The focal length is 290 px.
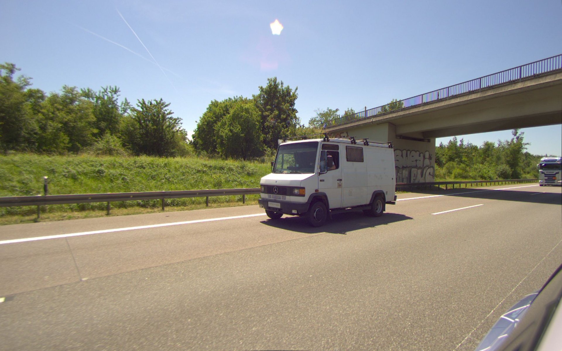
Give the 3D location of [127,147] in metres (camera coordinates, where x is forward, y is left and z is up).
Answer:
(29.47, 15.19, 2.40)

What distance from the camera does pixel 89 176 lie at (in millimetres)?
13645

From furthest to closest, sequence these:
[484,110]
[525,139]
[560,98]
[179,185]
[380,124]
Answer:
[525,139] > [380,124] > [484,110] > [560,98] > [179,185]

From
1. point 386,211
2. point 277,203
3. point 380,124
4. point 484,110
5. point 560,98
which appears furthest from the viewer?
point 380,124

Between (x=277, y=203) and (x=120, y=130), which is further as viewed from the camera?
(x=120, y=130)

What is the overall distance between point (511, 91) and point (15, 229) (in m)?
24.1

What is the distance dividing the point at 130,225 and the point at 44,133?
18.8 meters

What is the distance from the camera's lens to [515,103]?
19515mm

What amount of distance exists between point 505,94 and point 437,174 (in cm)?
2265

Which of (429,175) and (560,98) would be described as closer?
(560,98)

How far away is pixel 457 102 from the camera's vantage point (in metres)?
20.9

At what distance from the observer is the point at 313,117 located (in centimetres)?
6981

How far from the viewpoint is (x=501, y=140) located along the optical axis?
68.3m

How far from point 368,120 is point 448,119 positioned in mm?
7568

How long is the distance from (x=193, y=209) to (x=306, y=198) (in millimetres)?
5317

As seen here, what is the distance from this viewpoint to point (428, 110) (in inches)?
924

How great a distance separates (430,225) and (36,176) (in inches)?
600

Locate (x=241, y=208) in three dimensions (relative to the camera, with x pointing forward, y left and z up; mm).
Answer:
(12049, 1507, -1460)

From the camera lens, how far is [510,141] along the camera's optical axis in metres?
61.8

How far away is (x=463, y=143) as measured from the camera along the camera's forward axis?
62.3 metres

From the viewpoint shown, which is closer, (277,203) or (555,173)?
(277,203)

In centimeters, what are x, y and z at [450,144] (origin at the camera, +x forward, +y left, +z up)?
(6789, -4044, 619)

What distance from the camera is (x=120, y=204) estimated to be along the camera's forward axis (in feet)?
41.5
